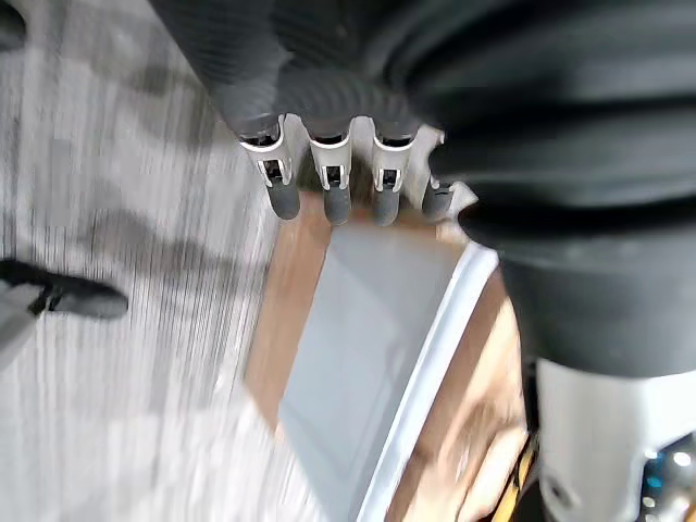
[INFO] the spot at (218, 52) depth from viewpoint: 6.2 cm.
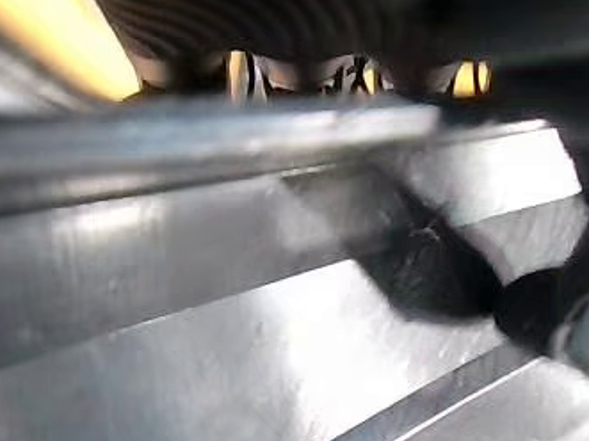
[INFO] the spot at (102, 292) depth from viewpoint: 7.0 cm.
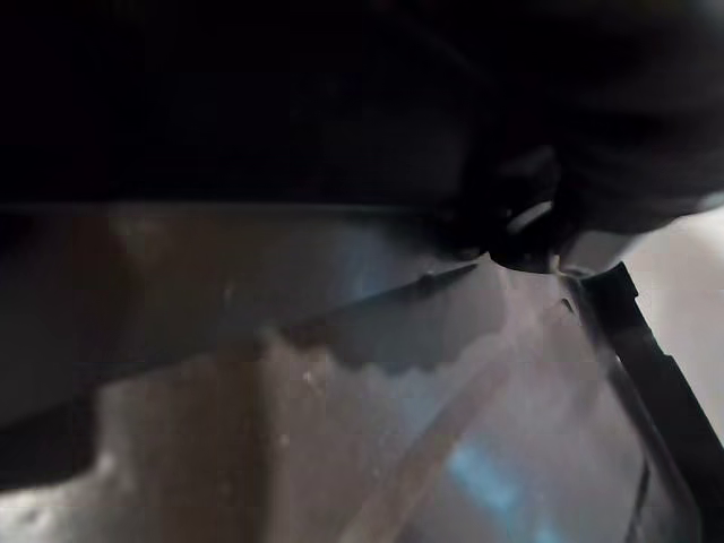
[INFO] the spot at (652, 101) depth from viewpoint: 4.1 cm.
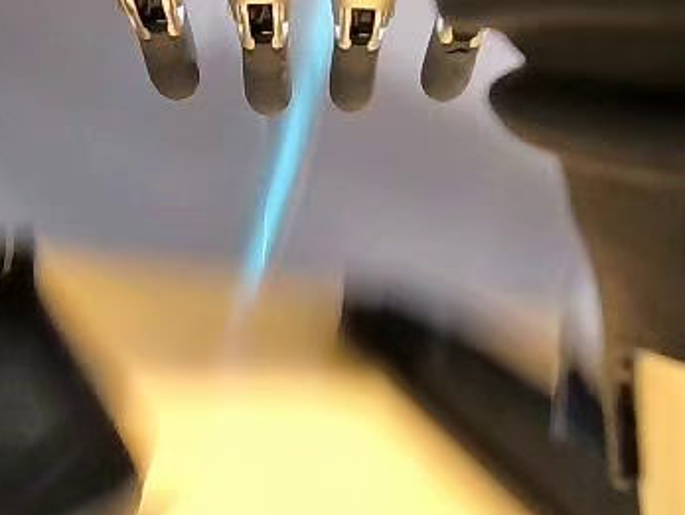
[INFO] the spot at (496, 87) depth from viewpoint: 7.1 cm.
